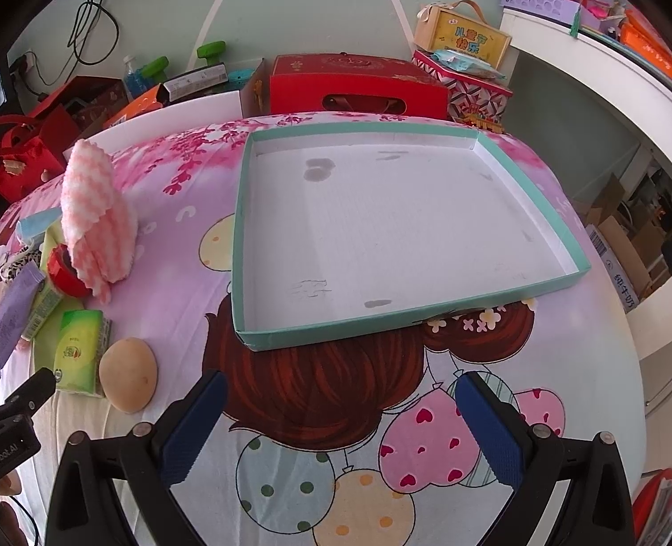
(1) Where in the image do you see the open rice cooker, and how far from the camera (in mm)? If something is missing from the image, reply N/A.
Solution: N/A
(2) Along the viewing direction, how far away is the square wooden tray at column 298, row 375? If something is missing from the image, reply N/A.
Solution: N/A
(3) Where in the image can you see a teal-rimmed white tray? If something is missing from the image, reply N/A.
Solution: column 534, row 191
